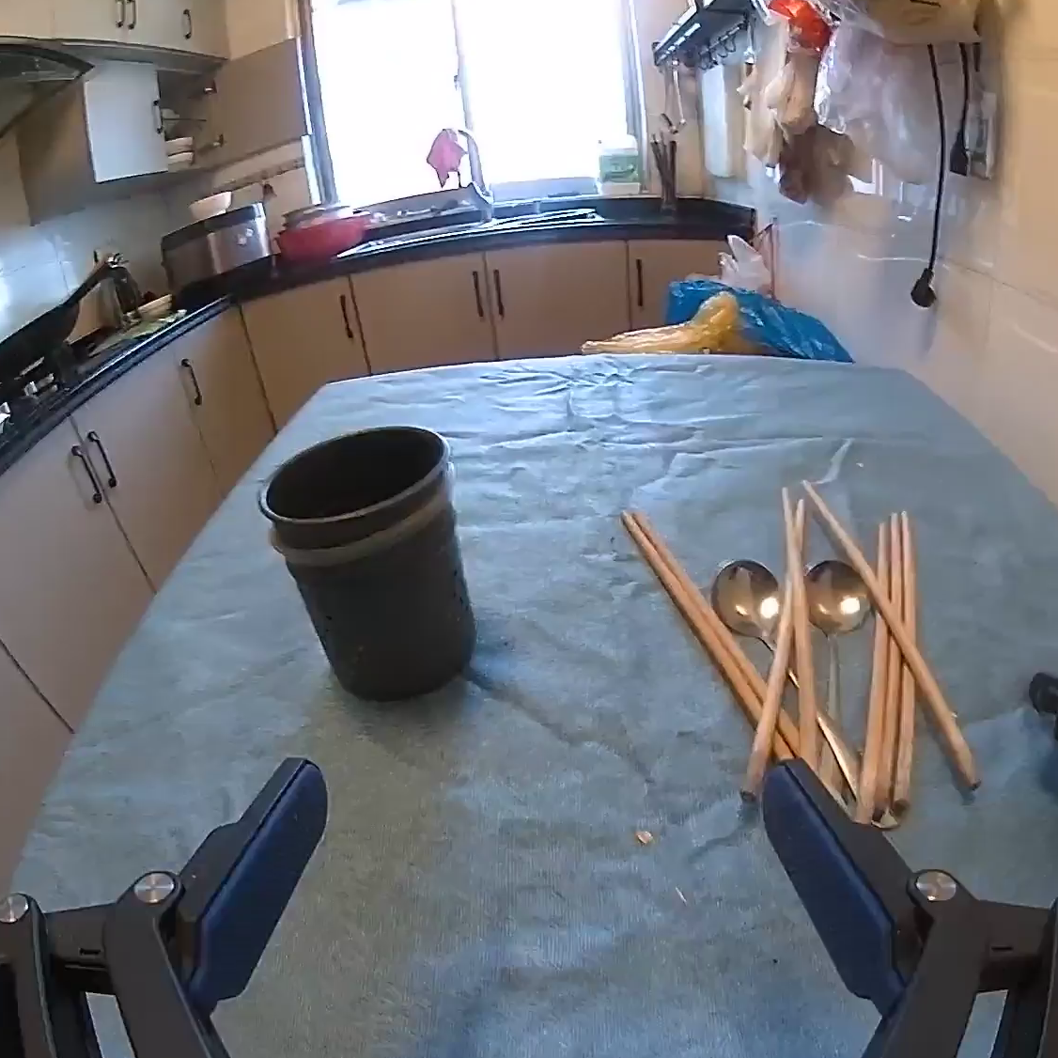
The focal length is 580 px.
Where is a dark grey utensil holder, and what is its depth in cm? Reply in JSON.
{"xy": [373, 566], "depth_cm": 20.8}
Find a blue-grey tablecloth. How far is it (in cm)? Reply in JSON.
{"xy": [553, 914], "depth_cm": 18.1}
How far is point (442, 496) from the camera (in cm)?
21.9
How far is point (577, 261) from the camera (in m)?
1.293
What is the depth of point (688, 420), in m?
0.457
